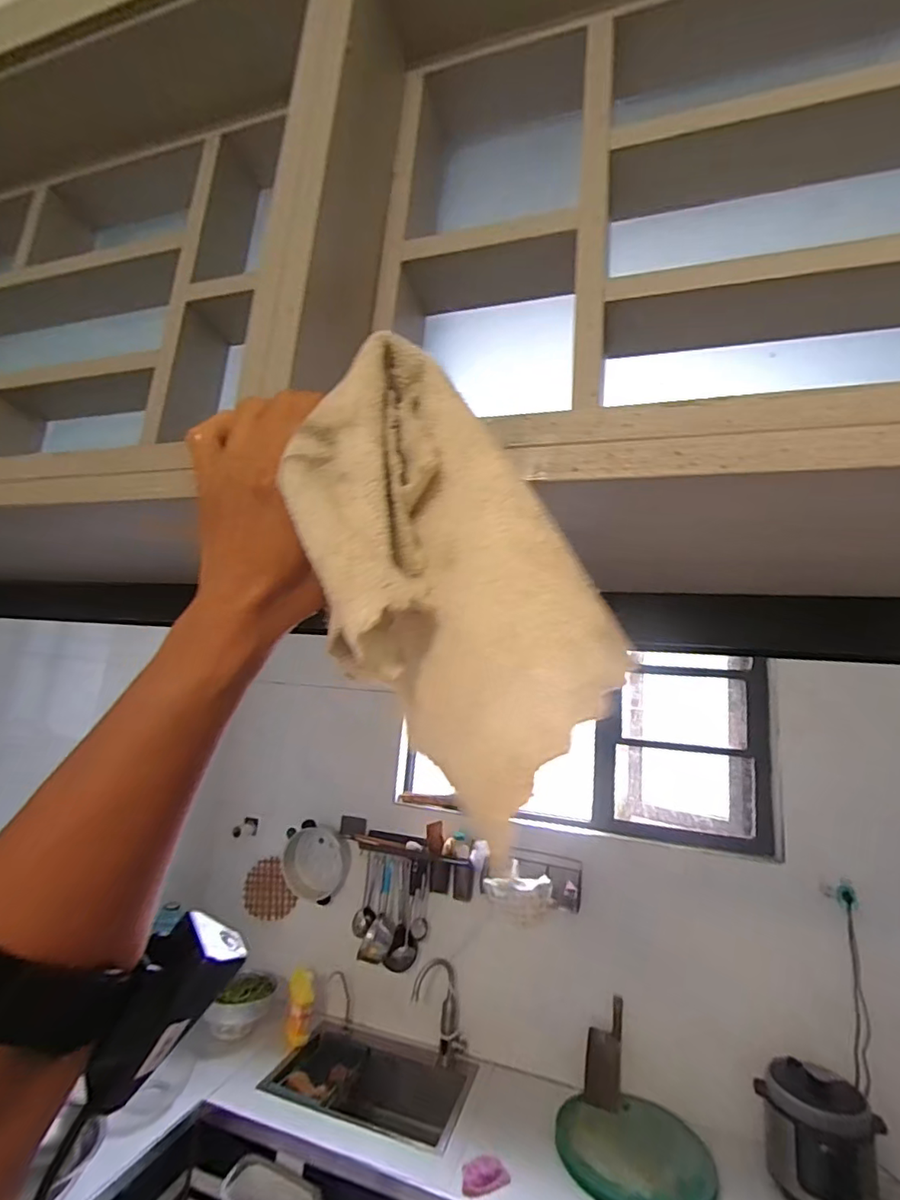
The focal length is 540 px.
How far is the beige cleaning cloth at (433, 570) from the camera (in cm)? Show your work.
Opposite edges: (374, 335), (498, 867)
Actual size ≈ 18.1 cm
Size in pixels = √((498 − 374)² + (867 − 335)²) = 546 px
Depth = focal length × actual size / size in pixels = 540 × 18.1 / 546 = 17.9 cm
